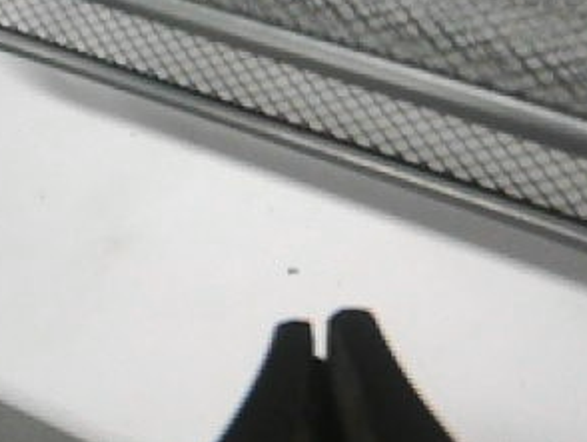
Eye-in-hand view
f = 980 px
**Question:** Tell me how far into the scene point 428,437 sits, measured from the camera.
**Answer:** 3.4 inches

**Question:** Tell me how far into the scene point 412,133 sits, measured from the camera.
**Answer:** 9.4 inches

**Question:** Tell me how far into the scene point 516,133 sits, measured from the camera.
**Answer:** 6.3 inches

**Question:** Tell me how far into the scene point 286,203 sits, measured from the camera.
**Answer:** 10.6 inches

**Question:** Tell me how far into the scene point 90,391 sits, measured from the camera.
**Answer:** 10.9 inches

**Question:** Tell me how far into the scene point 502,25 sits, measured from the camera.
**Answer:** 10.1 inches

